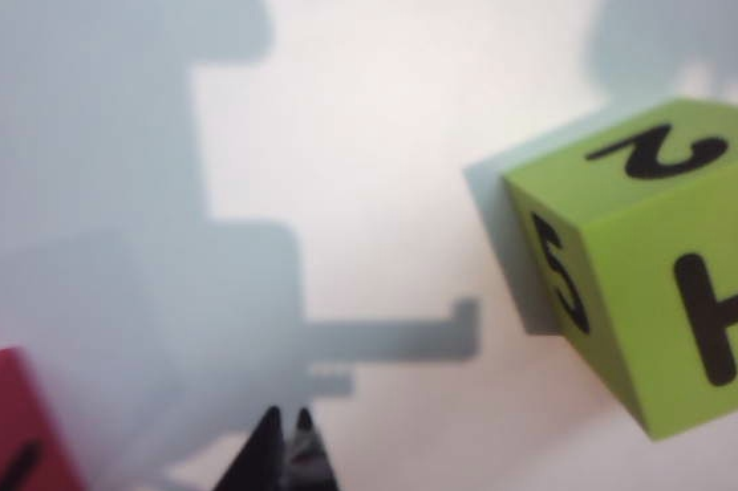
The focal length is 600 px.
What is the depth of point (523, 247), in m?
0.164
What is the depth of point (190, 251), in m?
0.161
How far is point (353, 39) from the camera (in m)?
0.147
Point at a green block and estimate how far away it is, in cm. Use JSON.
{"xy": [640, 215], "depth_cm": 11.0}
